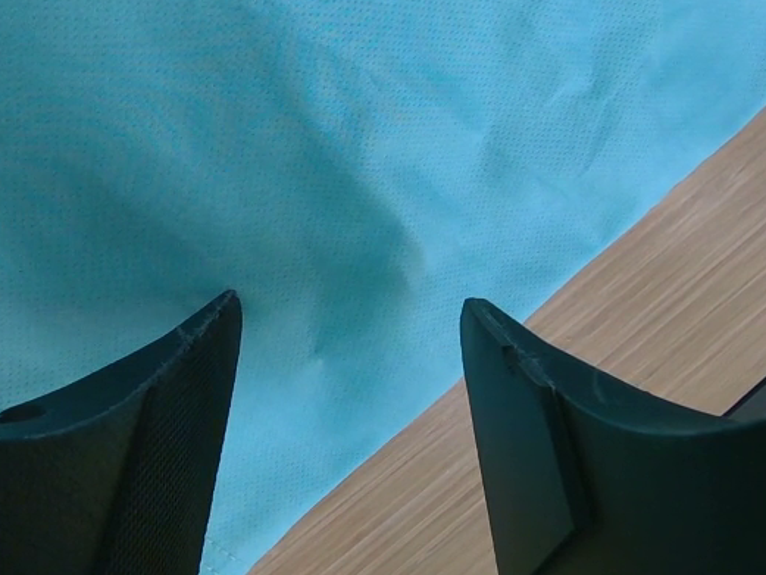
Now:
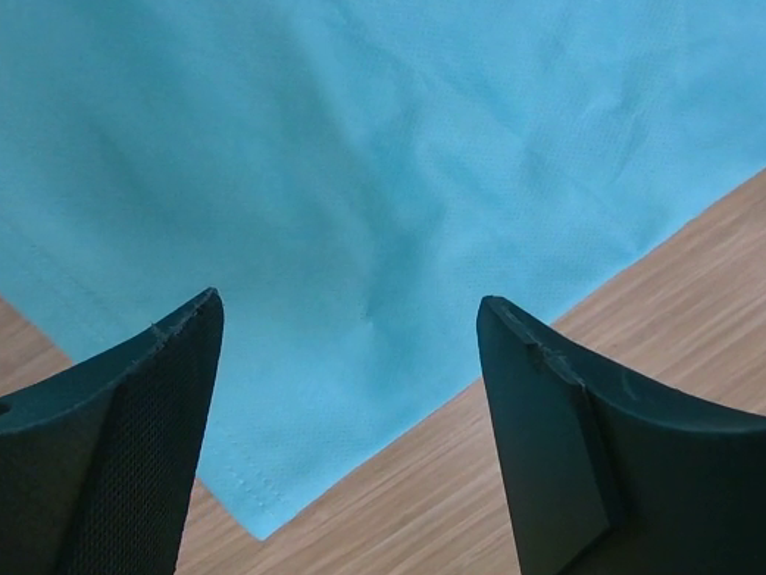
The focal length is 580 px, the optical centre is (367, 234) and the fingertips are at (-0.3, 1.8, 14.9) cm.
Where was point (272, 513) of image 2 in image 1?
out of view
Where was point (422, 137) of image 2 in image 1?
[372, 147]
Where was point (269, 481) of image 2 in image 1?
[217, 542]
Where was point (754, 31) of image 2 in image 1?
out of view
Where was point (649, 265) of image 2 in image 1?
[608, 255]
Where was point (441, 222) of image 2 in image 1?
[398, 240]
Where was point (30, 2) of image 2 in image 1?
out of view
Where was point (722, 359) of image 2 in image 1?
[663, 333]
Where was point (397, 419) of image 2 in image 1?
[355, 452]
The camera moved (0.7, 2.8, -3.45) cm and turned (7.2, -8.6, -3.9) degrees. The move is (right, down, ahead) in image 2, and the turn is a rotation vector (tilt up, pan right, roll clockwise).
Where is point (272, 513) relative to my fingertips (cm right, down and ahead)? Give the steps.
In image 1: out of view, so can't triangulate
Estimated depth ≈ 21.6 cm
Right of the camera = (x − centre x) × depth / focal length = (272 − 367) × 21.6 / 580 = -3.5 cm
Down from the camera = (y − centre y) × depth / focal length = (513 − 234) × 21.6 / 580 = 10.4 cm
From the fingertips = (right, down, depth) − fingertips = (-3.5, 10.4, 21.6) − (-0.3, 1.8, 14.9) = (-3.2, 8.6, 6.7) cm
If I closed now, would that point be between the fingertips? no
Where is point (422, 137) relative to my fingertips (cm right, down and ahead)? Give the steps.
In image 1: (372, 147)
Lens distortion: small
Corrected for the turn = (372, 147) rotated by (-7.2, 8.6, 3.9) degrees = (463, 223)
Disparity in y = 223 − 137 = 86 px
Pixels from centre = 223 − 234 = -11 px
Depth = (focal length × move down − pixels from centre × move ahead) / disparity = (580 × 2.8 − (-11) × (-3.45)) / 86 = (1624 − 37.95) / 86 = 1586.05 / 86 = 18.4 cm
Right of the camera = (x − centre x) × depth / focal length = (422 − 367) × 18.4 / 580 = 1.7 cm
Down from the camera = (y − centre y) × depth / focal length = (137 − 234) × 18.4 / 580 = -3.1 cm
From the fingertips = (right, down, depth) − fingertips = (1.7, -3.1, 18.4) − (-0.3, 1.8, 14.9) = (2.0, -4.9, 3.5) cm
If I closed now, would that point be between the fingertips? no
